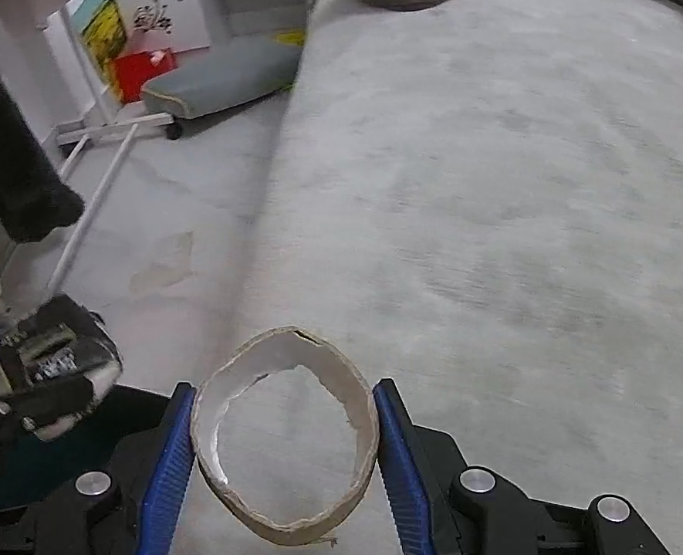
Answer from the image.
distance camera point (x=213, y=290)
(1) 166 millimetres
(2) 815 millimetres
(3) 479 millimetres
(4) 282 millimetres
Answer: (2) 815 millimetres
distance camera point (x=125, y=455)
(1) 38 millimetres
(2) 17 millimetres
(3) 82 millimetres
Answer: (3) 82 millimetres
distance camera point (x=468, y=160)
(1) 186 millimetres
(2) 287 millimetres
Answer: (2) 287 millimetres
